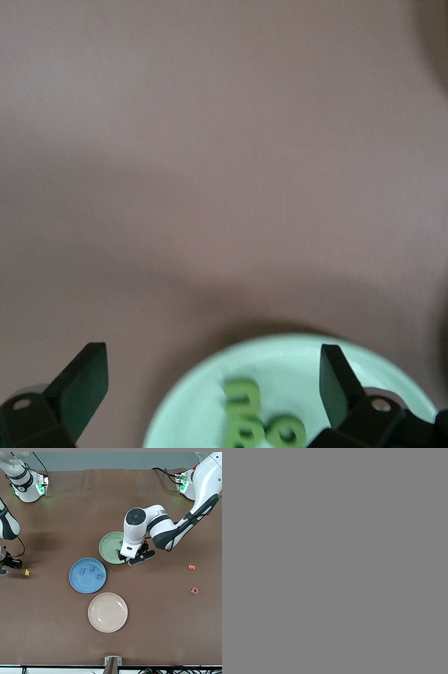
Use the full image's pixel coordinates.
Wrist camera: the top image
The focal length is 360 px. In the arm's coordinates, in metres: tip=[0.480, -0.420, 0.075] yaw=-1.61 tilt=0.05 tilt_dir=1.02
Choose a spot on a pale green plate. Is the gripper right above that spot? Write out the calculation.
Pale green plate: pixel (186, 412)
Spot straight below the gripper: (226, 311)
Offset right in the image ≈ -0.026 m
Offset up in the image ≈ -0.065 m
Image right, in the arm's axes = (cos(yaw), sin(yaw)) = (cos(-1.61), sin(-1.61)) = (-0.039, -0.999)
Image up, in the arm's axes = (-sin(yaw), cos(yaw)) = (0.999, -0.039)
Move = offset right * image right + offset up * image up = -0.026 * (-0.039, -0.999) + (-0.065) * (0.999, -0.039) = (-0.064, 0.029) m
Goal = tip + move = (0.480, -0.420) + (-0.064, 0.029) = (0.416, -0.391) m
Distance to move = sqrt((-0.064)^2 + 0.029^2) = 0.070 m
Lined up (within 0.02 m)? 0.070 >= 0.02, so no
